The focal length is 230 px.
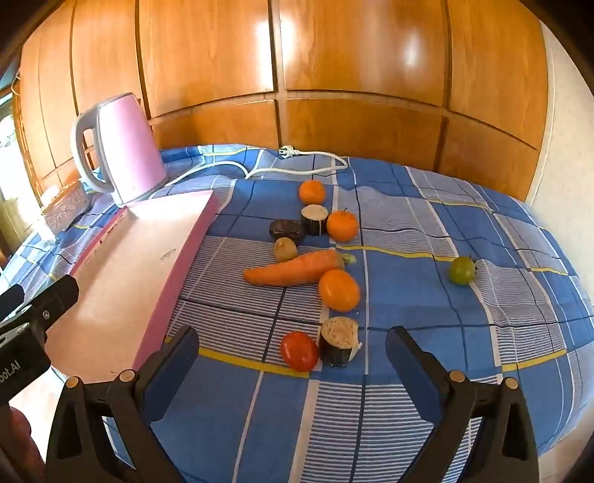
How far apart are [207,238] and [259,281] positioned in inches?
4.37

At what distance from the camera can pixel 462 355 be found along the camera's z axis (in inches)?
5.59

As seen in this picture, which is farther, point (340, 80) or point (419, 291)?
point (340, 80)

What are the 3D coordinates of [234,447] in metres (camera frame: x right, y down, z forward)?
(-0.039, 0.125, 0.111)

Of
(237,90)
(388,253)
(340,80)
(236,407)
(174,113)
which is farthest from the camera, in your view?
(174,113)

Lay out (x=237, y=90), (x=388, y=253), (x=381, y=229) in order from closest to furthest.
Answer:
1. (x=388, y=253)
2. (x=381, y=229)
3. (x=237, y=90)

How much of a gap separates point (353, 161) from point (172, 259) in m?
0.40

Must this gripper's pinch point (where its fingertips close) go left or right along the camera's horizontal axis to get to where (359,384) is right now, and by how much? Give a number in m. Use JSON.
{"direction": "right", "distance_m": 0.047}

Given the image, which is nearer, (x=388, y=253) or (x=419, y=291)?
(x=419, y=291)

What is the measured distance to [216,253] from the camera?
0.845 feet

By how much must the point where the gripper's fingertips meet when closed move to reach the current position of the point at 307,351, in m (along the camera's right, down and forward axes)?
(0.009, 0.026, 0.017)

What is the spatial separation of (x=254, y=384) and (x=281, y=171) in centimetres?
31.3

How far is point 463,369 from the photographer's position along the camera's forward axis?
13.2 cm

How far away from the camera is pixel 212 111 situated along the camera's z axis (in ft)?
1.46

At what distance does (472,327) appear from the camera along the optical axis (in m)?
0.16

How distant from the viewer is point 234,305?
201 millimetres

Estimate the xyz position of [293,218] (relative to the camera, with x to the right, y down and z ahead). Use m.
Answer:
(0.002, -0.055, 0.307)

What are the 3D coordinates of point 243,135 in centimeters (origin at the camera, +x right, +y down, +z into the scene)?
(-11.6, -29.6, 48.2)

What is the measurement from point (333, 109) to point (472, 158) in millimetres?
369

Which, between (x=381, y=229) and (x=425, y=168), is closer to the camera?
(x=381, y=229)

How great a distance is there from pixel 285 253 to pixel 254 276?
4.0cm

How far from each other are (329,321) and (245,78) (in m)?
0.52

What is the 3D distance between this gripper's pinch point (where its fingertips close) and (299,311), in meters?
0.07

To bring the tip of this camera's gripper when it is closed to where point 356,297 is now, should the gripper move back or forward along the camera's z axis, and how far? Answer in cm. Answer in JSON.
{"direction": "forward", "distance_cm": 5.5}

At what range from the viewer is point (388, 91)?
0.36m

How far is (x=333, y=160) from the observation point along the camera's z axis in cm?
42.8

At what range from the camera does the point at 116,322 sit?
0.585ft
